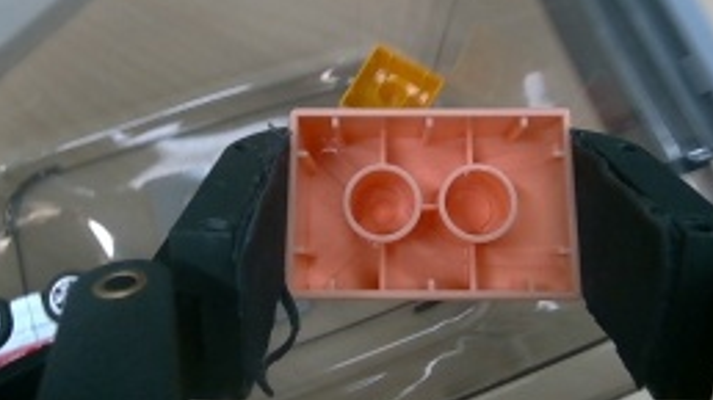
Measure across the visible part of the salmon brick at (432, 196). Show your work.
Real span ≈ 2.7 cm
Edge pixels: (432, 111), (432, 291)
Span in pixels = 291 - 111 = 180 px
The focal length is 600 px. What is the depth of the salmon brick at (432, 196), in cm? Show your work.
Depth = focal length × real span / span in pixels = 600 × 2.7 / 180 = 9.0 cm
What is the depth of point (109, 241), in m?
0.244
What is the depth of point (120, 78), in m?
0.270
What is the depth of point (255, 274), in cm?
7.4
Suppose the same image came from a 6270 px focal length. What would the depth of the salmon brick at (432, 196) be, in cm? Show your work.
Depth = focal length × real span / span in pixels = 6270 × 2.7 / 180 = 94.0 cm
